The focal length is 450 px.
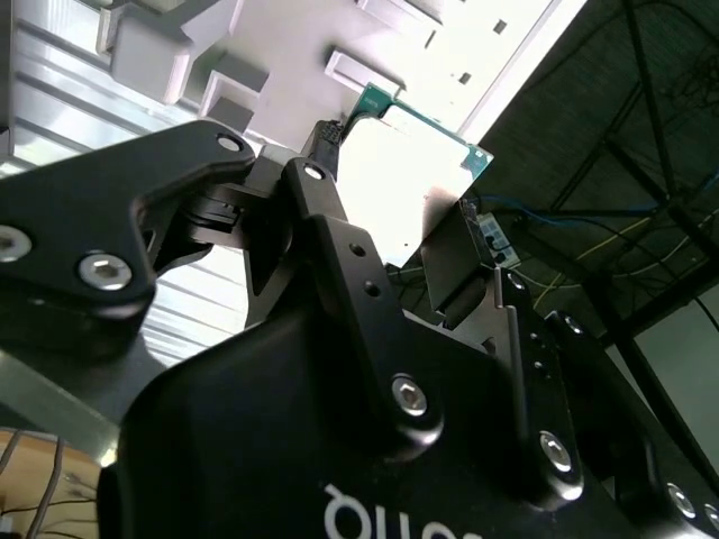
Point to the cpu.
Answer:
(434, 119)

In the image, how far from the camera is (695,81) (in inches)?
43.42

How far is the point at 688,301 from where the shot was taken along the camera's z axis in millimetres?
1110

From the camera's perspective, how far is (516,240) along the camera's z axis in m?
1.405

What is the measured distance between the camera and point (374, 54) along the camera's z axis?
309 mm

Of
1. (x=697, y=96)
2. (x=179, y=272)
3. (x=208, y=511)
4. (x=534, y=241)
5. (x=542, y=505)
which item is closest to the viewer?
(x=208, y=511)

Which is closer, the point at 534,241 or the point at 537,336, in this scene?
the point at 537,336

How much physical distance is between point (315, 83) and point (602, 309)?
131.6 centimetres

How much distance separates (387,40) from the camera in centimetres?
30.4

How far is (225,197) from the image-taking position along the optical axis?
0.102 metres

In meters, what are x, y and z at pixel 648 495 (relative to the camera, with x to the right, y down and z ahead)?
(0.058, 0.045, 0.087)

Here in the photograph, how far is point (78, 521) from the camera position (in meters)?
1.128

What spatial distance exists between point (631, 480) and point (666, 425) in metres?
1.220

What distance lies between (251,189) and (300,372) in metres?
0.051

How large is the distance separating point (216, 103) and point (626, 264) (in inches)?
60.07

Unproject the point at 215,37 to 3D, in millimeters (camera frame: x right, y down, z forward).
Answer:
(-86, -140, 267)

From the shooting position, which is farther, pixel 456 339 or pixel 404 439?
pixel 456 339

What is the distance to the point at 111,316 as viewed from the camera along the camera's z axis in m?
0.060
